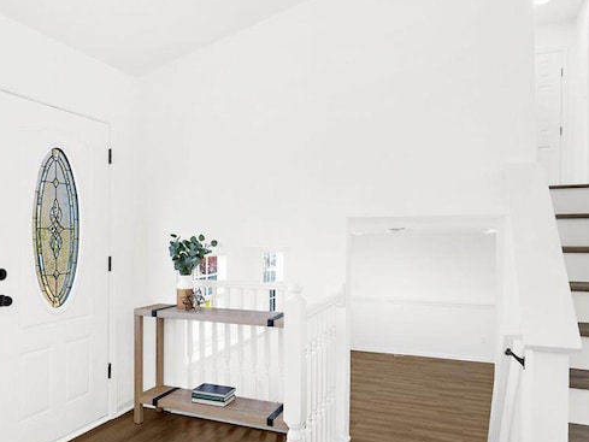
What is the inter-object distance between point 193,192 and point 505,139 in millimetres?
2119

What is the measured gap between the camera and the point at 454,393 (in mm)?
4802

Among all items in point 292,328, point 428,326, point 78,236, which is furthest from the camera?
point 428,326

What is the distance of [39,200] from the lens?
2.87m

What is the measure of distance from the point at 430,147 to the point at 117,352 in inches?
103

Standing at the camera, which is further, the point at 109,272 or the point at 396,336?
the point at 396,336

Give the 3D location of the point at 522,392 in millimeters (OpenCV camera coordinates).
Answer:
(841, 636, 1834)

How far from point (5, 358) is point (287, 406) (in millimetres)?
1649

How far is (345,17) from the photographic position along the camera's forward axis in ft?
10.6

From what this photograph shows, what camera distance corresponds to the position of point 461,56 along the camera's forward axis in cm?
301

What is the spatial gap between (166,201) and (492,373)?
13.6 feet

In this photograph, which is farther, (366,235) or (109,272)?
(366,235)

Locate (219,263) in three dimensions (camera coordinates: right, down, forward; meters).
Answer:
(-0.67, 0.38, 4.23)

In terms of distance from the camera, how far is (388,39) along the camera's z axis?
3.15 meters

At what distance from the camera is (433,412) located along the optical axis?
4.25m

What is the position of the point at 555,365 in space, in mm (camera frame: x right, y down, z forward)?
(841, 469, 1608)

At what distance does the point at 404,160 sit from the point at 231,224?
1271 millimetres

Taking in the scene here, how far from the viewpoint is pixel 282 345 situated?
133 inches

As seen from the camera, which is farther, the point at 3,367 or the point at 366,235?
the point at 366,235

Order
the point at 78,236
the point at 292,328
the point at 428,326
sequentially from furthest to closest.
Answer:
the point at 428,326, the point at 78,236, the point at 292,328

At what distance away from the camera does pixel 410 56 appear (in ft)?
10.2

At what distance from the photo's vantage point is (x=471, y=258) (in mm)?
6197

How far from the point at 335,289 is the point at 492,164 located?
1.21 m
